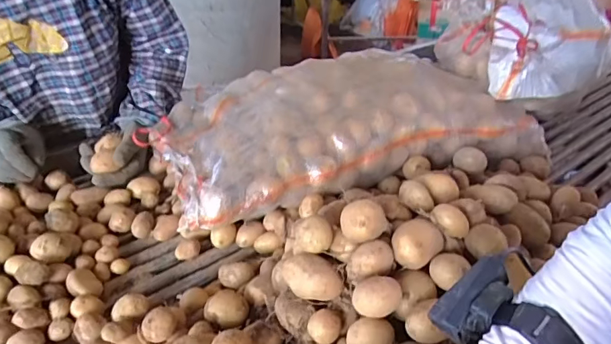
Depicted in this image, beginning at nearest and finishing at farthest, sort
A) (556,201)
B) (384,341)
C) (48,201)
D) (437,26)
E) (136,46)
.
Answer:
(384,341)
(556,201)
(48,201)
(136,46)
(437,26)

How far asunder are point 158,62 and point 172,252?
0.391 metres

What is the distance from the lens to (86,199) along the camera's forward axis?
0.760 m

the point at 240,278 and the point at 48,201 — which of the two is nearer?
the point at 240,278

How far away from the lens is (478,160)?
744 mm

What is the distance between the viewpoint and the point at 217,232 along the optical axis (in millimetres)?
670

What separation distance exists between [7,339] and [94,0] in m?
0.521

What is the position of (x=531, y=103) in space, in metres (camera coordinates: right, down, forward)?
(0.404, -0.122, 0.827)

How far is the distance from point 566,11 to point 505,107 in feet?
0.588

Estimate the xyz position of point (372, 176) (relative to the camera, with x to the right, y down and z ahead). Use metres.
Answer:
(0.109, 0.007, 0.759)

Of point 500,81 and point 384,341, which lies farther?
point 500,81

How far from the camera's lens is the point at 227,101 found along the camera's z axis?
0.840 metres

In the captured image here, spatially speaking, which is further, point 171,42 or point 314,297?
point 171,42

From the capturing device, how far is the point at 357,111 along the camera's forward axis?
738 millimetres

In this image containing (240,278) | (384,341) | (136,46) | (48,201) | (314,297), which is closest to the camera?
(384,341)

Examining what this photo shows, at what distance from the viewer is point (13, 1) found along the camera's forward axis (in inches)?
27.82

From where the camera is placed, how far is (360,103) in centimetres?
75.2

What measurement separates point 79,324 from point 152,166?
1.198 feet

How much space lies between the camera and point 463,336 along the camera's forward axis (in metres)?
0.362

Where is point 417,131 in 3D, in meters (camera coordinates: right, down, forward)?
(0.185, -0.067, 0.763)

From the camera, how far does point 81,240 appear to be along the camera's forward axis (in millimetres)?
678

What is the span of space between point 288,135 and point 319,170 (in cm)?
7.5

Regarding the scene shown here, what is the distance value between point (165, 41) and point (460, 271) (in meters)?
0.681
